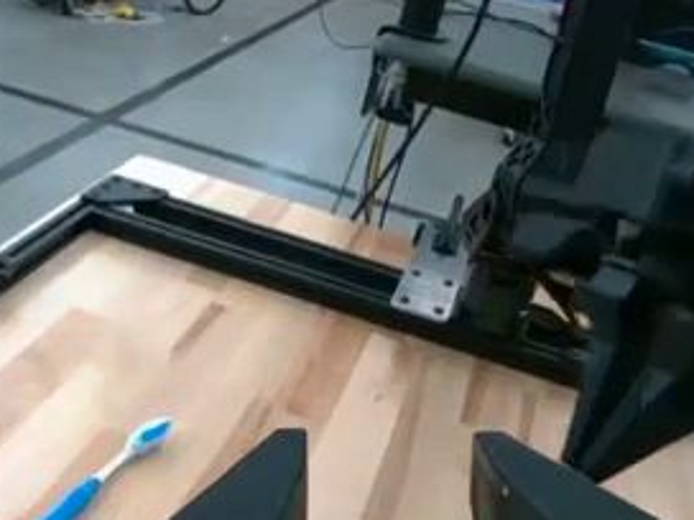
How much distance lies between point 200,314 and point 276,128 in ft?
9.038

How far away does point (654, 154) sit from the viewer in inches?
12.54

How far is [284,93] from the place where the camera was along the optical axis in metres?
3.724

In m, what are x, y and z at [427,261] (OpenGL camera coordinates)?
(0.073, -0.002, -0.769)

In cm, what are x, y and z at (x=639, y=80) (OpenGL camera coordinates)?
(37.2, 22.8, -108.8)

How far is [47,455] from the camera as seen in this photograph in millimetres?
487

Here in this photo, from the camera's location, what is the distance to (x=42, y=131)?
288.1 centimetres

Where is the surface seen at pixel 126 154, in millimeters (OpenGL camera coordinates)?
(-767, 364, -2867)

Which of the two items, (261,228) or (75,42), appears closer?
(261,228)

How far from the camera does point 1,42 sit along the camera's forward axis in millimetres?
3533

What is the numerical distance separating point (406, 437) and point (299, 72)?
141.29 inches

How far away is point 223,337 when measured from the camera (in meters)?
0.634

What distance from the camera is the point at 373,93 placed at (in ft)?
3.388

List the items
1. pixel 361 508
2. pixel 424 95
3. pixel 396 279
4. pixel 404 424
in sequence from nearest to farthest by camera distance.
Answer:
1. pixel 361 508
2. pixel 404 424
3. pixel 396 279
4. pixel 424 95

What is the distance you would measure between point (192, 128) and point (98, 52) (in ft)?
2.814

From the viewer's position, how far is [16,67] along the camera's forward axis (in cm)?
331.6

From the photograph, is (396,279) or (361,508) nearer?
(361,508)

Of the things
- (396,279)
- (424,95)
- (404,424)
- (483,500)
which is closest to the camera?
(483,500)

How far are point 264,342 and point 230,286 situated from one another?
8.1cm

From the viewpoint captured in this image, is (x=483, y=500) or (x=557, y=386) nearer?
(x=483, y=500)

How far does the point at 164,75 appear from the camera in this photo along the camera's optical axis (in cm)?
362.0

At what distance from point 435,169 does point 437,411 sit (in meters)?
2.661

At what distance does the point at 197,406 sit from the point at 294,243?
0.238m
